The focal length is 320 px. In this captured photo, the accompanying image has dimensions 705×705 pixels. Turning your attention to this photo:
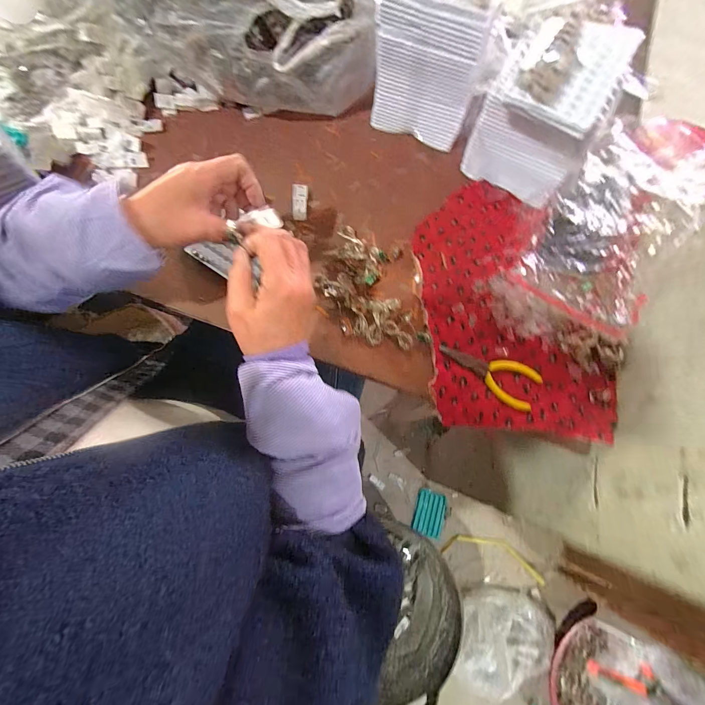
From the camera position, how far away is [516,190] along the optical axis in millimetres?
445

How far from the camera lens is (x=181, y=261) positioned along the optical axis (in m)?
0.43

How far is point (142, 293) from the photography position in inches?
16.74

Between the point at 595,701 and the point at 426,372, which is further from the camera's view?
the point at 595,701

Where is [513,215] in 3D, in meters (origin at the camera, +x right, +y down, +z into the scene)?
(0.225, -0.190, 0.445)

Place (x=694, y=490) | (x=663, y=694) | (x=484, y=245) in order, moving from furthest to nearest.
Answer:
(x=663, y=694)
(x=484, y=245)
(x=694, y=490)

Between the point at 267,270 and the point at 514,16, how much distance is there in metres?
0.64

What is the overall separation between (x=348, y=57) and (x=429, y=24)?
0.13 m

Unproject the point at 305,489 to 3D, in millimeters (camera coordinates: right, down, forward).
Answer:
(-44, 127, 297)

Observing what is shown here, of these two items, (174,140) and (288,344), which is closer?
(288,344)

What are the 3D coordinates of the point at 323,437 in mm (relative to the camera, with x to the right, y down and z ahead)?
(-27, 79, 297)

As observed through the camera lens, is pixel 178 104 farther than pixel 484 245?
Yes

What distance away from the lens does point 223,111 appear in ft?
1.66

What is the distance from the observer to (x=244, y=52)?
15.90 inches

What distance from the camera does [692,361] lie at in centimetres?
30.6

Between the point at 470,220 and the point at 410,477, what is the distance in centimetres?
83.5

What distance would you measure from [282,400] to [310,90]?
0.45 meters

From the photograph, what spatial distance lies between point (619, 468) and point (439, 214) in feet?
1.22

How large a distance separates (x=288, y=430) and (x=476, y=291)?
0.972ft

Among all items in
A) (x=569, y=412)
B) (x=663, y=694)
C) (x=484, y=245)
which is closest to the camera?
(x=569, y=412)

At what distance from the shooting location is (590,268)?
0.39 meters

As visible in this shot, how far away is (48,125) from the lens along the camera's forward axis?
1.526 feet

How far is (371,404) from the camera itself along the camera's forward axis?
109.5 centimetres
